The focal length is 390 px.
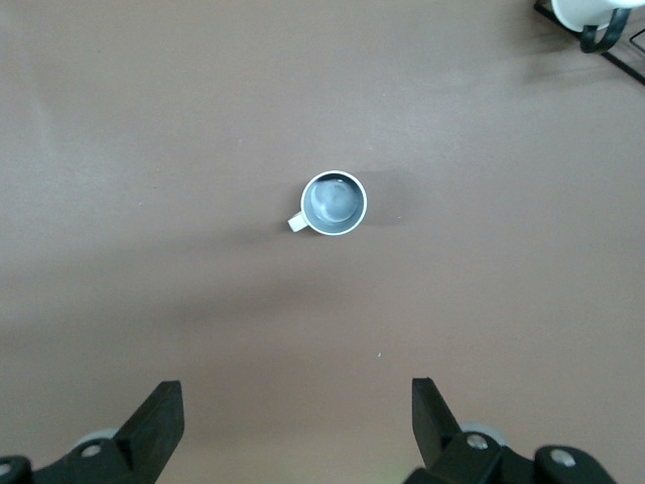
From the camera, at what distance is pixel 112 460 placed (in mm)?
100

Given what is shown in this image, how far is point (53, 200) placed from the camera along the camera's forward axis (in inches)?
24.11

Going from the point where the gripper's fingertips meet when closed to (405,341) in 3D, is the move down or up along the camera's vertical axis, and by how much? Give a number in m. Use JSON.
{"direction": "down", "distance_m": 0.097}

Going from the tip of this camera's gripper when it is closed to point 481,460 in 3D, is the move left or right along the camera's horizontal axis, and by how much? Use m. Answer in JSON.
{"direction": "right", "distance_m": 0.050}

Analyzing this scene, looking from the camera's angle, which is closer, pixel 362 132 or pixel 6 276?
pixel 362 132

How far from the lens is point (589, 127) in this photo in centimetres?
55.4

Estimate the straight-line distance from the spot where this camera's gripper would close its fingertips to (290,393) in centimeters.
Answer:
52.8

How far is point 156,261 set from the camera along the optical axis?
0.623m

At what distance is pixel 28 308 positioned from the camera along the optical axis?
647mm

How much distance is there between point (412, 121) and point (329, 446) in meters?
0.550

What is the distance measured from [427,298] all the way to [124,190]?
504 millimetres

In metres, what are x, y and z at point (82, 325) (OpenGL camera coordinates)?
(-0.408, -0.137, -0.650)

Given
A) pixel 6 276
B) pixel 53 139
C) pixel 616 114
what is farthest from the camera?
pixel 6 276

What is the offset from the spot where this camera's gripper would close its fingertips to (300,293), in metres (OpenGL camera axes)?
(-0.028, -0.020, -0.457)

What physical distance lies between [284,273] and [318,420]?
0.863ft

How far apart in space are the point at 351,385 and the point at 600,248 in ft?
1.447

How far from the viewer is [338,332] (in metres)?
0.630

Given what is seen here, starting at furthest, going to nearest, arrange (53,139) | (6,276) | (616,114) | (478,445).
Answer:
(6,276) > (53,139) > (616,114) > (478,445)

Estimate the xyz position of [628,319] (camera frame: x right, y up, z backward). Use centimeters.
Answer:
(47.2, -11.7, -60.1)

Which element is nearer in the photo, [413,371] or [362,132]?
[362,132]

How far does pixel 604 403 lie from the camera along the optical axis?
628 mm

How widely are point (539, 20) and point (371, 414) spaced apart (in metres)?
0.645

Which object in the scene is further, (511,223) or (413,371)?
(413,371)

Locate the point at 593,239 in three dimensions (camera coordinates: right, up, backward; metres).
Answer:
(0.404, 0.006, -0.582)

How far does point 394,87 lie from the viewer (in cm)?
55.8

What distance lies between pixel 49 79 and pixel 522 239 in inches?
29.61

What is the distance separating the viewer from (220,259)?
2.027 ft
